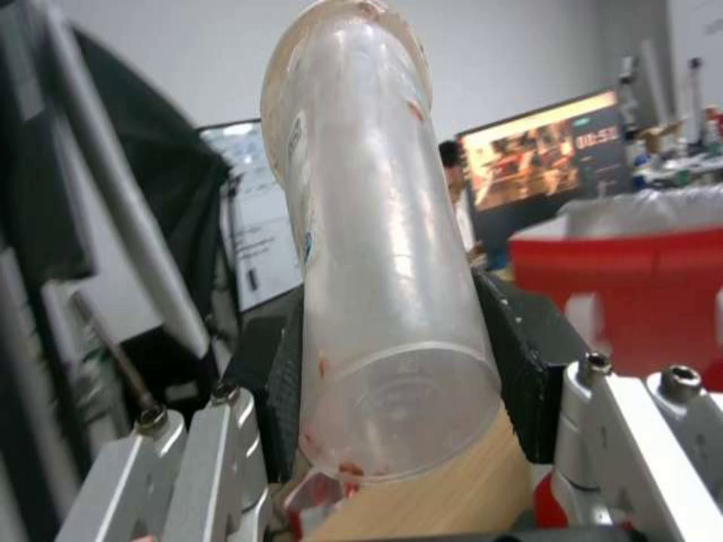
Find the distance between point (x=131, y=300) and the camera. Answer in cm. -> 227.0
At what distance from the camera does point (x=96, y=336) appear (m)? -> 2.076
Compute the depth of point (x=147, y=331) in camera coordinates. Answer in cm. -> 231.8
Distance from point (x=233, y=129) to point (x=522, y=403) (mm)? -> 2571
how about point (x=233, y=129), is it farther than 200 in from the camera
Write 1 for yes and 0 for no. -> 0
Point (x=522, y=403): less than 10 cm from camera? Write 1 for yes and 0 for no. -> 1
